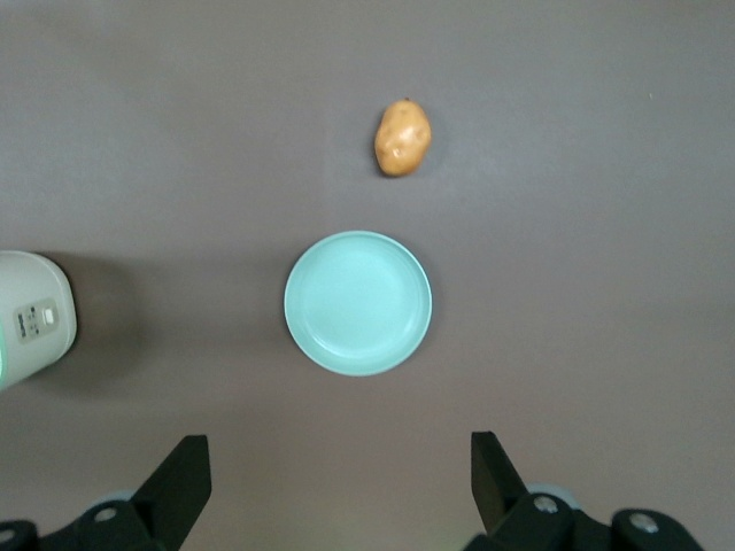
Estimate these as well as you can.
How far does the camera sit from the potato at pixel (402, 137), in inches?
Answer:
20.9 inches.
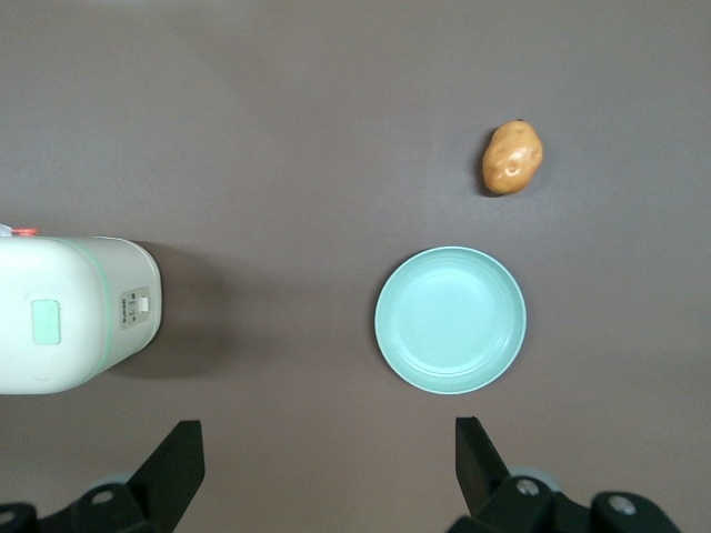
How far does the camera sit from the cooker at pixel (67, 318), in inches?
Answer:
16.3 inches.
